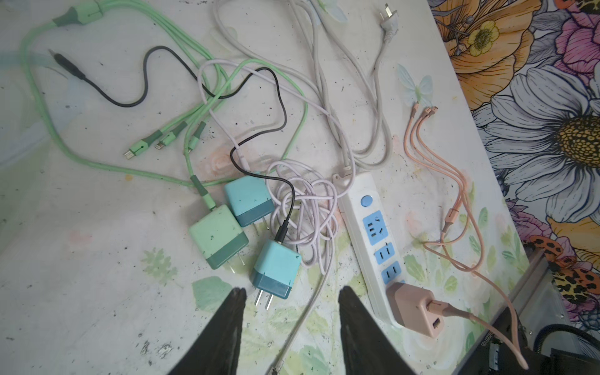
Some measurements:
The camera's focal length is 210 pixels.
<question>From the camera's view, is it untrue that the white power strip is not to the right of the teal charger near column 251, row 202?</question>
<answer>Yes</answer>
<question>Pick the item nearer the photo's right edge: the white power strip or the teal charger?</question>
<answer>The white power strip</answer>
